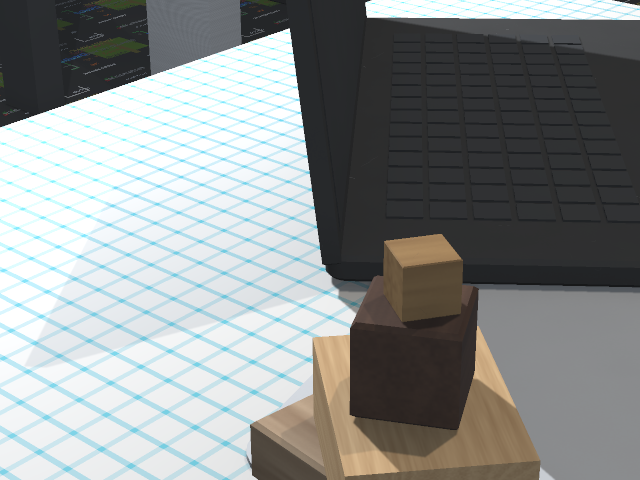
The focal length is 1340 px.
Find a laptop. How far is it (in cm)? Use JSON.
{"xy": [473, 141], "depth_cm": 65.6}
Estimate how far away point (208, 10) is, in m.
2.477
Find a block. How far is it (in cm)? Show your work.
Position in the image: (422, 277)
Edges: (418, 237), (428, 318)
Apparent span = sqrt((428 - 418)**2 + (318 - 237)**2) = 82 px
Actual span ~ 2.2 cm
Depth = focal length * actual span / apparent span = 1340 * 2.2 / 82 = 36.0 cm
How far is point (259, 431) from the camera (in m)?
0.419
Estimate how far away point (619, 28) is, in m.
0.823
